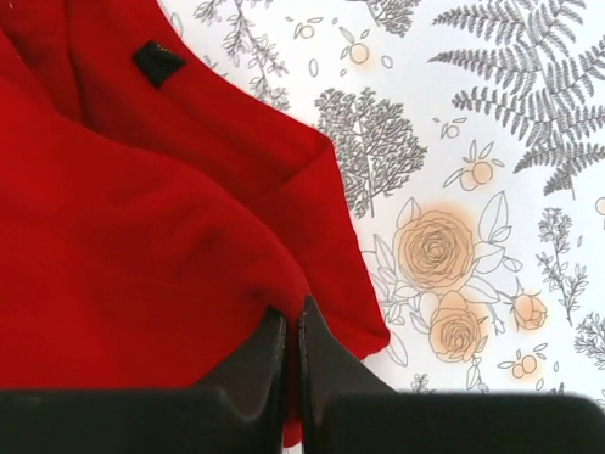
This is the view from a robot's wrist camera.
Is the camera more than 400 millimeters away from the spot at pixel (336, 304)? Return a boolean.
false

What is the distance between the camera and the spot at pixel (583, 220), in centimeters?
24 centimeters

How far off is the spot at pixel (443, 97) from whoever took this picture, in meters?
0.23 meters

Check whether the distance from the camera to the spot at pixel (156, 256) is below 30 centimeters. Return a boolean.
true

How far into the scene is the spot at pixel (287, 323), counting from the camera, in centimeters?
12 centimeters

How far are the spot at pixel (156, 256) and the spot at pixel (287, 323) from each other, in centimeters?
8 centimeters

